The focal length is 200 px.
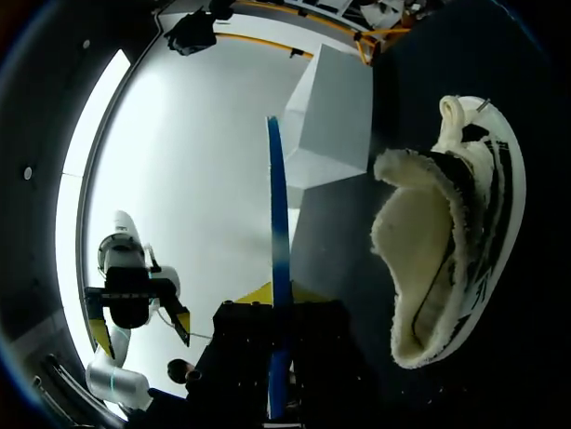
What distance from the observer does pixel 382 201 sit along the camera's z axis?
0.285 m

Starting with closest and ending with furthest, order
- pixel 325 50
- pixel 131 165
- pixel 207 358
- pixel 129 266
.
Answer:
1. pixel 207 358
2. pixel 129 266
3. pixel 325 50
4. pixel 131 165

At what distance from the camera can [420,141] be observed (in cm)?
21.5

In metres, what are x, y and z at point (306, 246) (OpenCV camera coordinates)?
(0.060, 0.091, 0.561)

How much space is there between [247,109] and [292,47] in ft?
2.057

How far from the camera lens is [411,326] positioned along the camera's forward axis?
0.462ft

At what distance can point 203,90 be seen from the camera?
1339mm

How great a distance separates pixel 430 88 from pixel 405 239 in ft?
0.798

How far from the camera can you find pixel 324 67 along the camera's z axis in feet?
1.044

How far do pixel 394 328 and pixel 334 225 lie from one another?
0.295 m

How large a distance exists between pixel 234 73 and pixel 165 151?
89.7 cm

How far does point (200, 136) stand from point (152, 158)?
44.8 cm

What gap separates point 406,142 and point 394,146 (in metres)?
0.029

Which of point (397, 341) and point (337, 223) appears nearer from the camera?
point (397, 341)

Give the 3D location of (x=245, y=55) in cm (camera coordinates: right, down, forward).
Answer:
(-37.7, -149.5, 137.6)

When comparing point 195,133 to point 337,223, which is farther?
point 195,133

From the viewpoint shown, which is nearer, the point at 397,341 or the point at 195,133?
the point at 397,341

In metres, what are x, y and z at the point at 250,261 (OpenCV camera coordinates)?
(-0.272, 0.362, 1.492)

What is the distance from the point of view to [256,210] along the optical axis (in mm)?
1488

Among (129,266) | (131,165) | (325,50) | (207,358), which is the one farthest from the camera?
(131,165)

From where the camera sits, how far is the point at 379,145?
314mm

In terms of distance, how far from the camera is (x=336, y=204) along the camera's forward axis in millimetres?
442

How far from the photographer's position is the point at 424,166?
72mm
